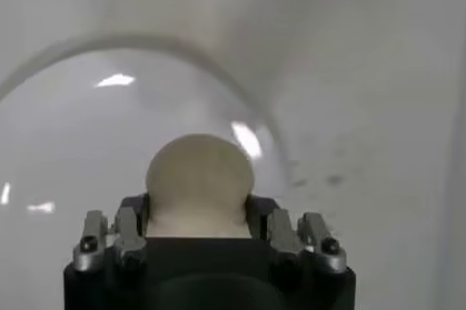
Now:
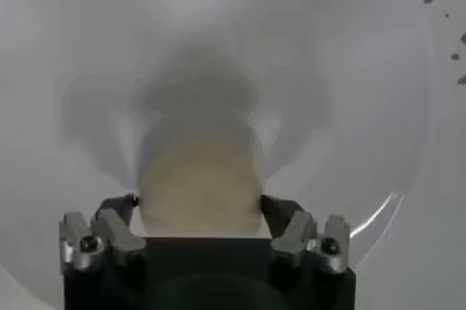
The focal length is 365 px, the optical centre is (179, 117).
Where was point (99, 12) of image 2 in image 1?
[80, 153]
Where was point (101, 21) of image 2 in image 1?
[80, 159]
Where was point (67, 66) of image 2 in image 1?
[50, 185]
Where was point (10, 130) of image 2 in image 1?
out of view
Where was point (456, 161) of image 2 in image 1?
hidden
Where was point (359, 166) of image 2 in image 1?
hidden
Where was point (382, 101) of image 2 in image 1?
hidden
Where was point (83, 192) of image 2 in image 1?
[40, 273]
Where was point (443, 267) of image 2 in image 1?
out of view
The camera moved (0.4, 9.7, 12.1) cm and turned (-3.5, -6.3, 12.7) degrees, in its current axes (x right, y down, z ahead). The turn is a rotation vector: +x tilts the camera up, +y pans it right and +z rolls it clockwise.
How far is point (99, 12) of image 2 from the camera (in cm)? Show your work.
Same point in image 1: (80, 153)
Lens distortion: small
With the camera's turn undone = (80, 153) rotated by (3.5, 6.3, -12.7) degrees = (130, 146)
Parallax in y = 146 - 12 = 134 px
Pixels from centre = 146 - 117 = 29 px
Depth = (focal length * move down - pixels from centre * move ahead) / parallax = (365 * 9.7 - 29 * 12.1) / 134 = (3540.5 - 350.9) / 134 = 3189.6 / 134 = 23.8 cm
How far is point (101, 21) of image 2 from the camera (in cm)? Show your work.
Same point in image 1: (80, 159)
Lens distortion: small
With the camera's turn undone = (80, 159) rotated by (3.5, 6.3, -12.7) degrees = (131, 152)
Parallax in y = 152 - 21 = 131 px
Pixels from centre = 152 - 117 = 35 px
Depth = (focal length * move down - pixels from centre * move ahead) / parallax = (365 * 9.7 - 35 * 12.1) / 131 = (3540.5 - 423.5) / 131 = 3117 / 131 = 23.8 cm
